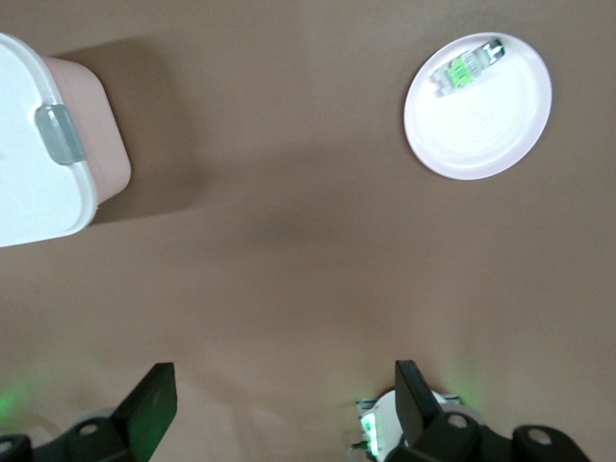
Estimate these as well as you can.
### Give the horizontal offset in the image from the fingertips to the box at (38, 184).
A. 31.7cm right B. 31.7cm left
B. 31.7cm left

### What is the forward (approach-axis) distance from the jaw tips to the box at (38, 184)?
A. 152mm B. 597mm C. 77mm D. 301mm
D. 301mm

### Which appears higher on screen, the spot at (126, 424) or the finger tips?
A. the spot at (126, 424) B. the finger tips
B. the finger tips

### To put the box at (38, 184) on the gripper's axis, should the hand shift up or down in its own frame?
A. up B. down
A. up

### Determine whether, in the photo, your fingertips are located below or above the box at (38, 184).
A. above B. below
B. below

